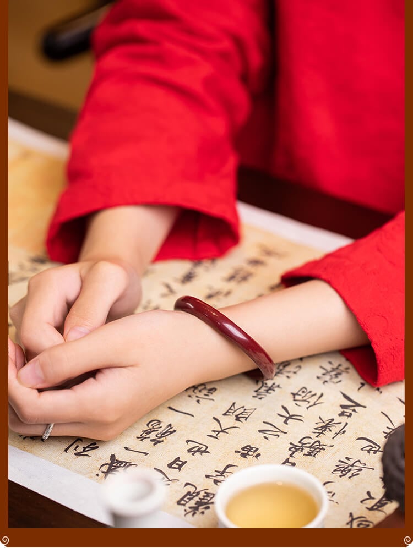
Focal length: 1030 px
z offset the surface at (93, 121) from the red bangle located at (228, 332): 25.3 centimetres
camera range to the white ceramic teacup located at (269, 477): 56.0 centimetres
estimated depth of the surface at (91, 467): 63.4 centimetres
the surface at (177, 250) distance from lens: 88.9 centimetres
